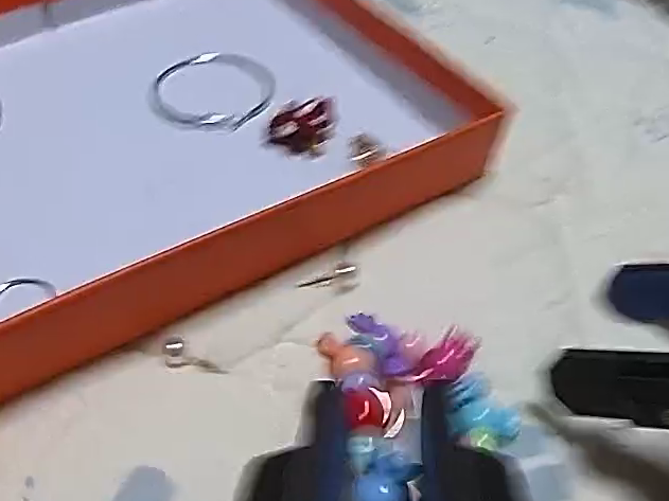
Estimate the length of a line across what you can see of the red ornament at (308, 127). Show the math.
True size ≈ 2.7 cm
Endpoints: (268, 127), (334, 127)
Size in the image = 334 - 268 = 66 px
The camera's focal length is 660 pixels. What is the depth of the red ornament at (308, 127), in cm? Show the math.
Distance from the camera = focal length * true size / size in the image = 660 * 2.7 / 66 = 27.0 cm
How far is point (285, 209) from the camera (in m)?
0.198
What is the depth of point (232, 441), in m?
0.177
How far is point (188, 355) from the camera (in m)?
0.194
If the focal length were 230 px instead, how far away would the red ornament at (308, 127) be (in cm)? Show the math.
Distance from the camera = focal length * true size / size in the image = 230 * 2.7 / 66 = 9.4 cm
